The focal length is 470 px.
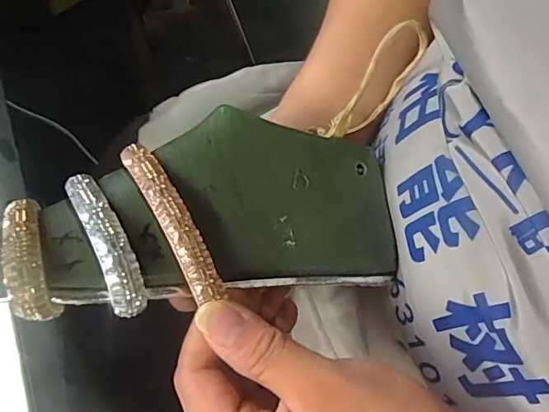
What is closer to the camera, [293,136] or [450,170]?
[450,170]

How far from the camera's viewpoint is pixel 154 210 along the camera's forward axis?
0.203 metres

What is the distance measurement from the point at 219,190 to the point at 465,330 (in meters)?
0.131

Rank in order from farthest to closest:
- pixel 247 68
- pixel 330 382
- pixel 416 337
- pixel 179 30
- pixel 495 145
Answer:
pixel 179 30 > pixel 247 68 > pixel 416 337 > pixel 495 145 > pixel 330 382

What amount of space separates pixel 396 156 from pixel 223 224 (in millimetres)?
111

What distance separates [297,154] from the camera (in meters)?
0.248

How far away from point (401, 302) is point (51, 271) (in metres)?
0.176

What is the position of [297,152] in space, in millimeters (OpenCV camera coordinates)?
(12, -28, 249)

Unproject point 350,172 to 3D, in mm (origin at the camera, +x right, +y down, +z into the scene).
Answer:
(42, -18, 260)

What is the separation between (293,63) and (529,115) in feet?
1.065

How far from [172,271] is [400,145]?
14.6 cm

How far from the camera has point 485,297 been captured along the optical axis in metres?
0.207

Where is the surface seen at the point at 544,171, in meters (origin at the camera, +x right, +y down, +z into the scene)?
(0.090, -0.011, 0.159)

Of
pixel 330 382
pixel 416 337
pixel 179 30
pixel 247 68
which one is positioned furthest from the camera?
pixel 179 30

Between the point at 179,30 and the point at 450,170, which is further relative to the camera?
the point at 179,30

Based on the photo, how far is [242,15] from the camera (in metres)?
1.378

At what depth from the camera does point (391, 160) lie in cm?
27.4

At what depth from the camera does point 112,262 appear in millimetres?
182

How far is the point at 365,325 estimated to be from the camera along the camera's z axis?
33.2 centimetres

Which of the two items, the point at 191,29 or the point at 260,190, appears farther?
the point at 191,29

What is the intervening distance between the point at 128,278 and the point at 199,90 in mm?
334

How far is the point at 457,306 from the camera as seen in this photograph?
8.71 inches

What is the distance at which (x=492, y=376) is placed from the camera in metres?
0.212
